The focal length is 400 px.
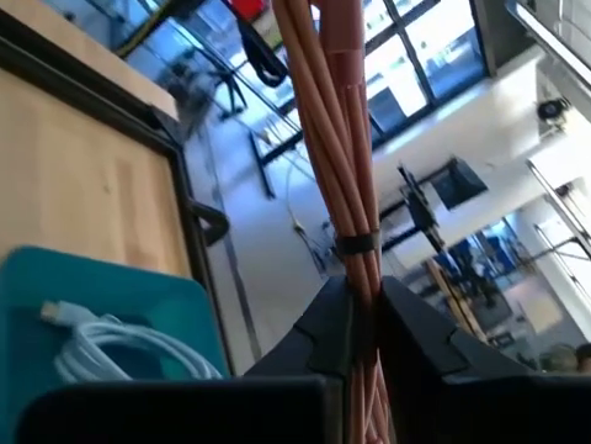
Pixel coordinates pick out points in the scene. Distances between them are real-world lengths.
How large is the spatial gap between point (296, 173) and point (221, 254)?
1976 mm

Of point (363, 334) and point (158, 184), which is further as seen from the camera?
point (158, 184)

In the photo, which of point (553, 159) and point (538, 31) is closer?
point (538, 31)

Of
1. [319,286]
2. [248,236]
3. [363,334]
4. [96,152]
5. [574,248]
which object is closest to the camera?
[363,334]

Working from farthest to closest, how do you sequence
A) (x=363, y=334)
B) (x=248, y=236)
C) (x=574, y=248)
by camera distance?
(x=574, y=248)
(x=248, y=236)
(x=363, y=334)

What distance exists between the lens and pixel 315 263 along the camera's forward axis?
327.6 centimetres

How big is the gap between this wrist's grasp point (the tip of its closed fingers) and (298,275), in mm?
2800

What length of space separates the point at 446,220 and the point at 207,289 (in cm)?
393.6

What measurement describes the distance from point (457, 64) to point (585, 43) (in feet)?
3.64

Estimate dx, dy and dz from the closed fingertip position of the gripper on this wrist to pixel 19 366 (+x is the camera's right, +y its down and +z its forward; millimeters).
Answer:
(-220, 86, 197)

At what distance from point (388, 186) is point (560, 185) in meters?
1.76

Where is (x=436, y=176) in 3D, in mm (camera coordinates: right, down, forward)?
(1259, -400, 3460)

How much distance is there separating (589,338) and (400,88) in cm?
292.9

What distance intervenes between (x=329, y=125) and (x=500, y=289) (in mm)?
4112

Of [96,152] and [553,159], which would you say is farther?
[553,159]

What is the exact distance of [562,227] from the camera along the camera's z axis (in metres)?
3.80

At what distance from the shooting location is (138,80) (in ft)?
2.17

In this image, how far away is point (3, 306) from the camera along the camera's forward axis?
26.2cm

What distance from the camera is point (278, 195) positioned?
3.39m

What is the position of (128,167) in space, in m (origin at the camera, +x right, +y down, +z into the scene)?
(-0.214, -0.071, 0.535)

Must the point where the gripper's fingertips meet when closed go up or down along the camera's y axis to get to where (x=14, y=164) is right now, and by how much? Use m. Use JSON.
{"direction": "up", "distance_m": 0.072}

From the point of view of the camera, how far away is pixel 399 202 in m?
3.92

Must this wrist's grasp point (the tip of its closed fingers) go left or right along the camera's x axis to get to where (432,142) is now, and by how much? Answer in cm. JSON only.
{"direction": "right", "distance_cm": 133.7}

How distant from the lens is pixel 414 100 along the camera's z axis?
382.0cm

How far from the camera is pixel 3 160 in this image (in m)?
0.39

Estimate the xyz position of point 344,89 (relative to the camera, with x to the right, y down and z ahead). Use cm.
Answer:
(1.1, -3.1, 9.2)

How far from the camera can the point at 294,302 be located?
8.583 ft
